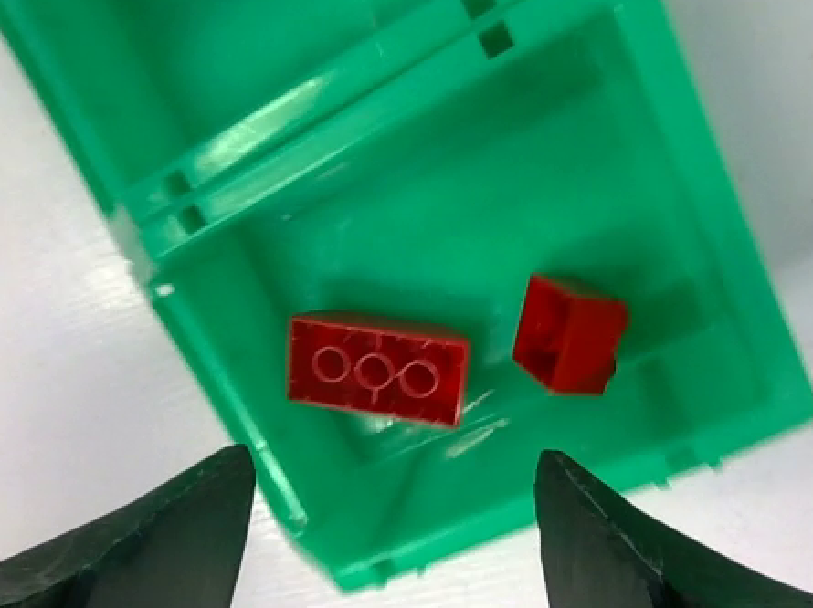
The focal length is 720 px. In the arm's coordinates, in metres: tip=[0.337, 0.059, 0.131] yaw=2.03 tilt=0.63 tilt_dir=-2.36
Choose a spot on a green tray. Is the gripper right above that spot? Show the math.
Green tray: pixel (388, 130)
Going straight down, the gripper lands at: (469, 356)
Gap right in the image ≈ -0.011 m
Gap up in the image ≈ 0.068 m
Image right, in the arm's axes = (cos(yaw), sin(yaw)) = (cos(2.03), sin(2.03)) = (-0.443, 0.896)
Image up, in the arm's axes = (-sin(yaw), cos(yaw)) = (-0.896, -0.443)
Move = gap right × image right + gap up × image up = -0.011 × (-0.443, 0.896) + 0.068 × (-0.896, -0.443) = (-0.056, -0.040) m
New position = tip + move = (0.337, 0.059) + (-0.056, -0.040) = (0.281, 0.019) m
Distance to move = √((-0.056)² + (-0.040)²) = 0.069 m
Lined up (within 0.02 m)? 0.069 ≥ 0.02, so no
